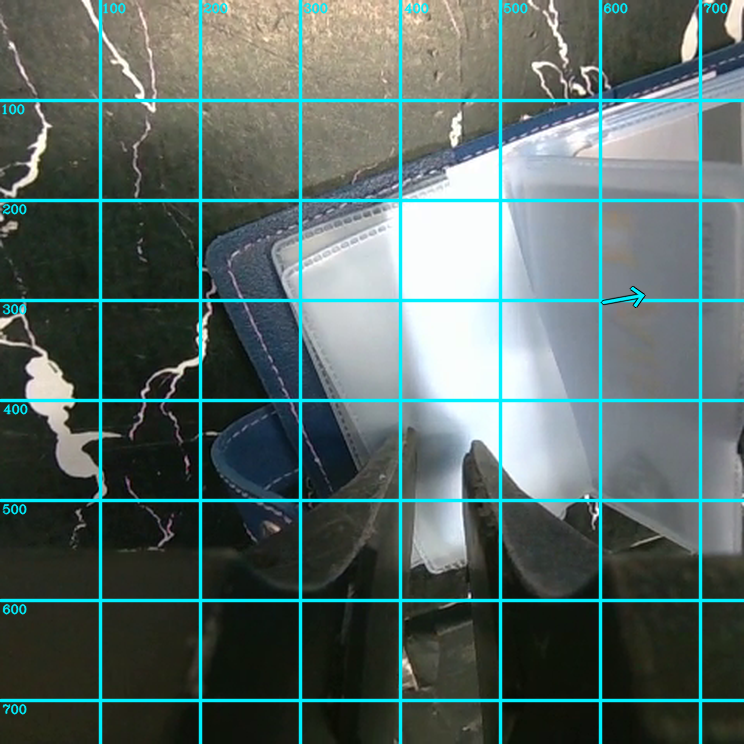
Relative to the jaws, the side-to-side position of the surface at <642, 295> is 4.1 centimeters right.
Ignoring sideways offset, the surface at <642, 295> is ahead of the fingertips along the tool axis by 0.8 centimeters.
